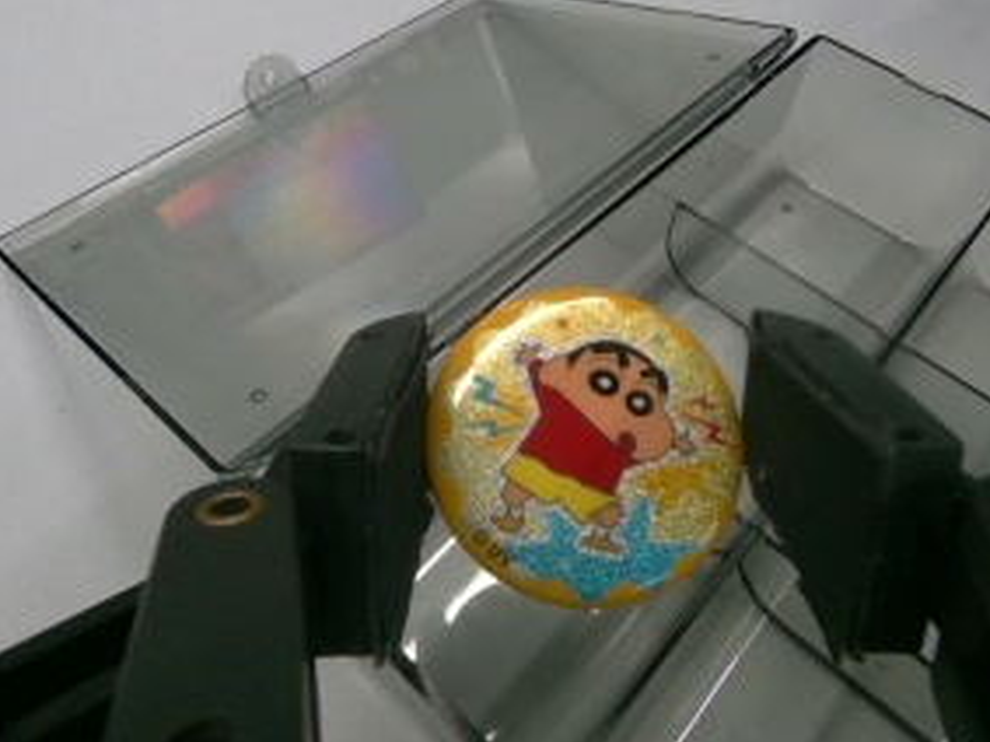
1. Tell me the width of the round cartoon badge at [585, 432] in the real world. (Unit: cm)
3.7 cm
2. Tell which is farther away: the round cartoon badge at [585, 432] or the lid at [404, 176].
The lid
